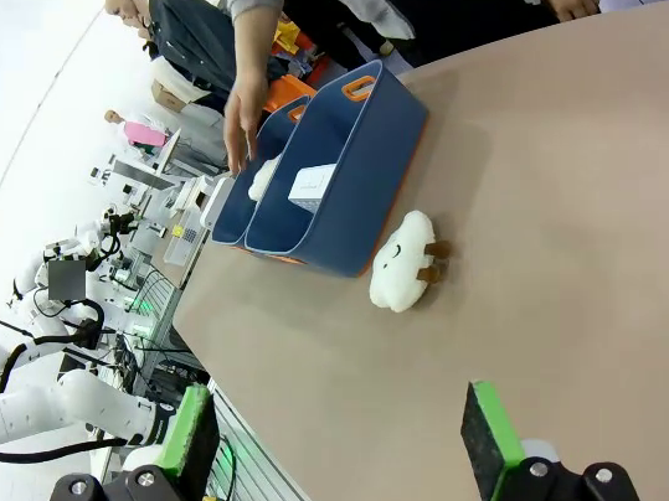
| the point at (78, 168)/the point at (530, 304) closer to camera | the point at (530, 304) |
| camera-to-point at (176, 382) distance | 81.7 inches |
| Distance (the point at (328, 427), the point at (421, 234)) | 9.1 inches |
